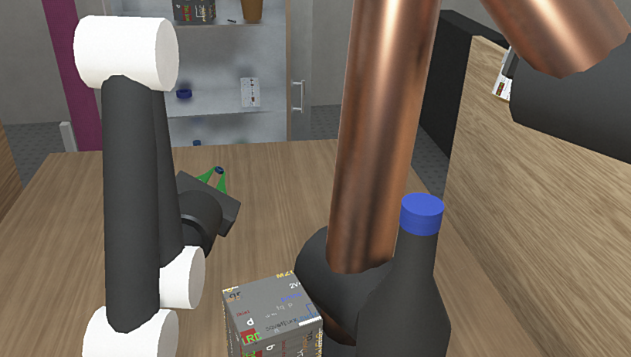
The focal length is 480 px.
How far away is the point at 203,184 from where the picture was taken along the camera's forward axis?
0.657 m

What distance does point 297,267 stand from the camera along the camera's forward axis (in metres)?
0.562

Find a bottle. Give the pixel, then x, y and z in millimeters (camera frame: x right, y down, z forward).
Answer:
(408,294), at (70, 87, 360)

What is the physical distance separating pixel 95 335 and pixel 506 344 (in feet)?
1.587

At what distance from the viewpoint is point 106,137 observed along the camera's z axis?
40.7cm

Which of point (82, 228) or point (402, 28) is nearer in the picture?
point (402, 28)

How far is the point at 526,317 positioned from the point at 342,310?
583 mm

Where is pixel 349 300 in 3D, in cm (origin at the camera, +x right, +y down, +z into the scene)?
(3.5, 12.7, 50.1)

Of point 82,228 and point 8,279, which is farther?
point 82,228

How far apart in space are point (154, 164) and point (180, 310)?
302mm

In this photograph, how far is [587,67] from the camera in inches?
14.00

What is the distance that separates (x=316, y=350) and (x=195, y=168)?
2.149ft

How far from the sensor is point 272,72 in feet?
6.249

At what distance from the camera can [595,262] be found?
73.6cm

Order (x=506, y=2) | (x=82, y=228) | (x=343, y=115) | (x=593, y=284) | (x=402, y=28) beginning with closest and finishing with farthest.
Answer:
(x=506, y=2) → (x=402, y=28) → (x=343, y=115) → (x=593, y=284) → (x=82, y=228)

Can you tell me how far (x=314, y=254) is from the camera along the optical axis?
547mm

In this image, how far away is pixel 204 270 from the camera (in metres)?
0.506

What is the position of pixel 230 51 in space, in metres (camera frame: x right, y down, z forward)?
(-0.325, -0.486, 1.829)
